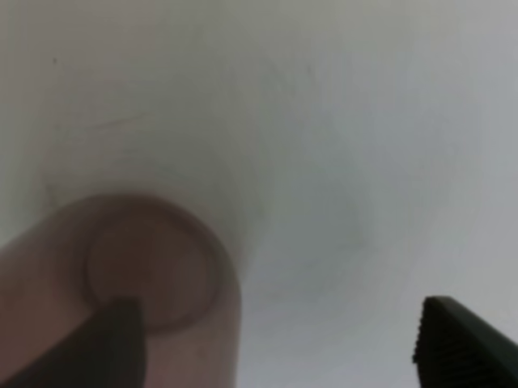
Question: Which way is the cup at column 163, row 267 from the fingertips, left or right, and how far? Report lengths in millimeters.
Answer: It's 36 millimeters left.

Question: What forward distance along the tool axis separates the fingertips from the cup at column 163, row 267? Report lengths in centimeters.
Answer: Approx. 3.6 centimeters.

